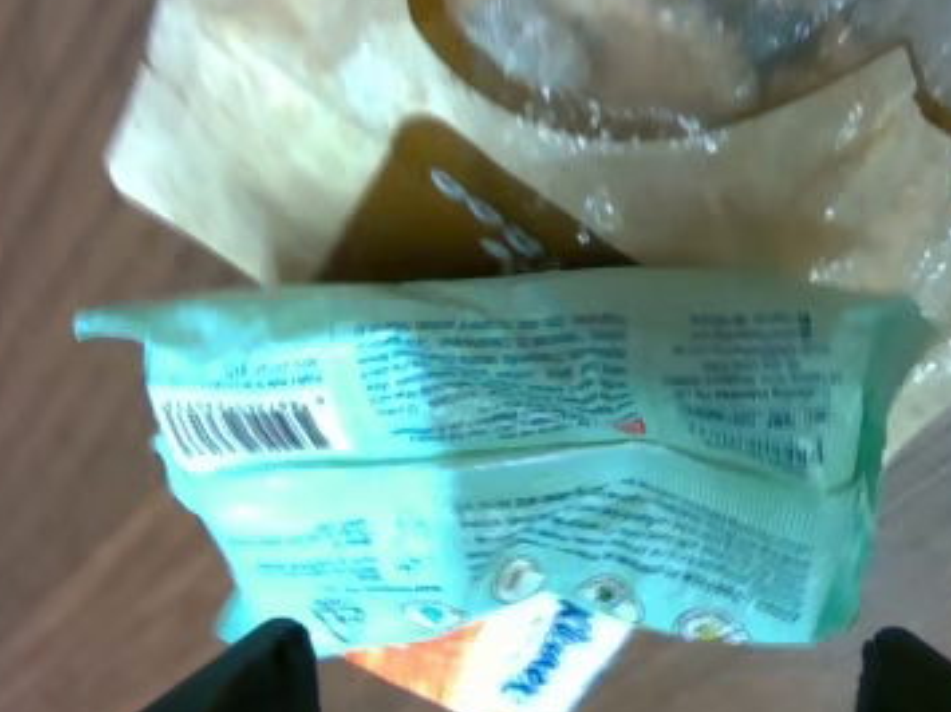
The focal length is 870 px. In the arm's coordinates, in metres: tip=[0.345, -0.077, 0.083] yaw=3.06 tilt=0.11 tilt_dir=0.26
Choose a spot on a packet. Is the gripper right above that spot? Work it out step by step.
Packet: pixel (462, 445)
Going straight down, the gripper lands at: (617, 496)
Gap right in the image ~ -0.022 m
Gap up in the image ~ 0.006 m
Image right, in the arm's axes = (cos(yaw), sin(yaw)) = (cos(3.06), sin(3.06)) = (-0.997, 0.082)
Image up, in the arm's axes = (-sin(yaw), cos(yaw)) = (-0.082, -0.997)
Move = gap right * image right + gap up * image up = -0.022 * (-0.997, 0.082) + 0.006 * (-0.082, -0.997) = (0.021, -0.008) m
Target = tip + move = (0.345, -0.077) + (0.021, -0.008) = (0.366, -0.085) m
Distance to move = sqrt(0.021**2 + (-0.008)**2) = 0.022 m
Lined up (within 0.02 m)? 0.022 >= 0.02, so no
